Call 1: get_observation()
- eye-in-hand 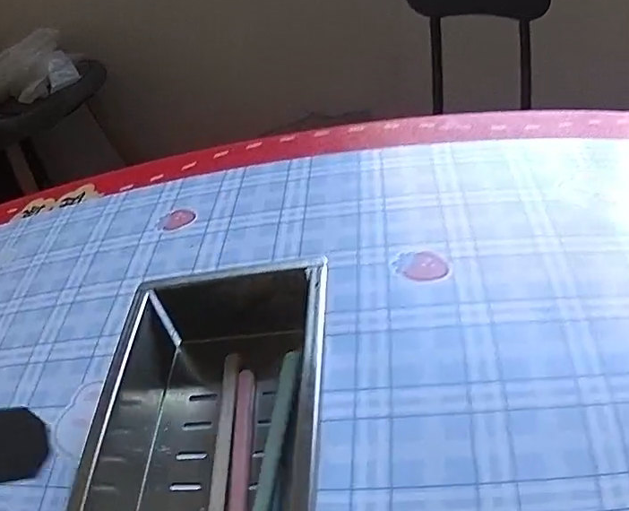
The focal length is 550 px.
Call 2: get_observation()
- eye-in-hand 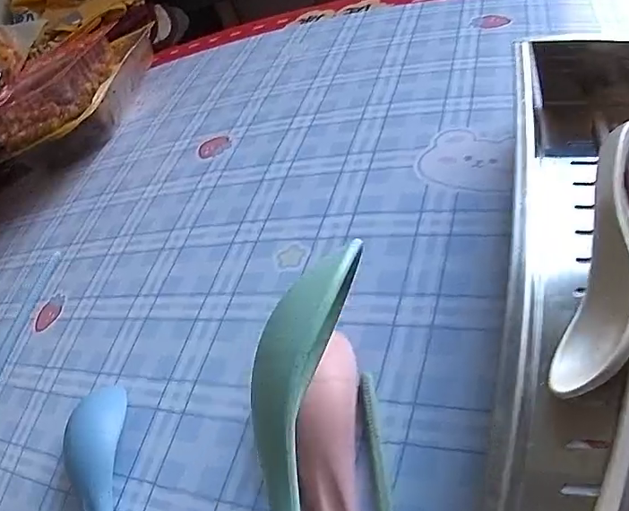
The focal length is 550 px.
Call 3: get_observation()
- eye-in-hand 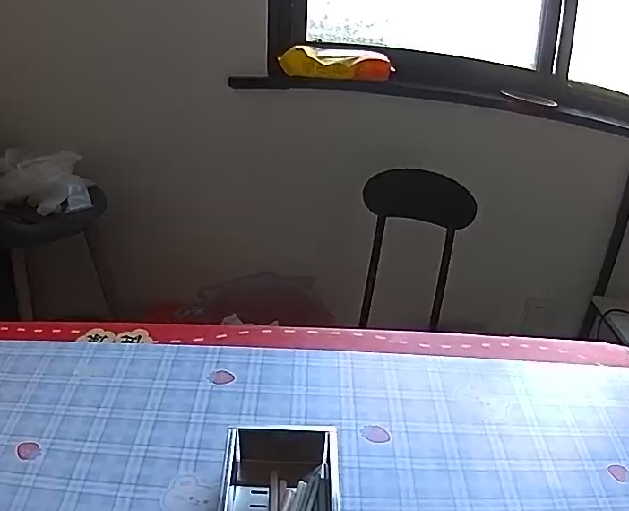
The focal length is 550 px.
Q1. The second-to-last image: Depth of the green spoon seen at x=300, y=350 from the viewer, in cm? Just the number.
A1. 12

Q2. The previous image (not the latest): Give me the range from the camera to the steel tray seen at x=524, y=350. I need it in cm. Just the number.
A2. 15

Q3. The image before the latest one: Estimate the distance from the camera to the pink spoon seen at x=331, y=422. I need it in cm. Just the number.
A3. 18

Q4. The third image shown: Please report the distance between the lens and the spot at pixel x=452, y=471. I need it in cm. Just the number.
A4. 48

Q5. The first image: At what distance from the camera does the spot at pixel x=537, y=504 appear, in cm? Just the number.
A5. 19

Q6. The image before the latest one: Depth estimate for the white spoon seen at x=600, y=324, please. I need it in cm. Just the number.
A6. 17

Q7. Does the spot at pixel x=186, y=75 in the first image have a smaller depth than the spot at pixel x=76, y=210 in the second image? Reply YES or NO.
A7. NO

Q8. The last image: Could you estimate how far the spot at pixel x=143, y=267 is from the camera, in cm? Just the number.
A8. 141

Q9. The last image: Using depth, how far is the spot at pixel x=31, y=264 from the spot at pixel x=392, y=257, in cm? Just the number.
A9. 94

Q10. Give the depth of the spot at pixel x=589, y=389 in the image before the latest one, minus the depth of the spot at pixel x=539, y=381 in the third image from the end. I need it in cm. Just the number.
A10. -7

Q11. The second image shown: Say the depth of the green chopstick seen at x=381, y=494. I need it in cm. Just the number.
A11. 17

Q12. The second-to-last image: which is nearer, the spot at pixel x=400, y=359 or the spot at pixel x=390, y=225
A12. spot at pixel x=400, y=359

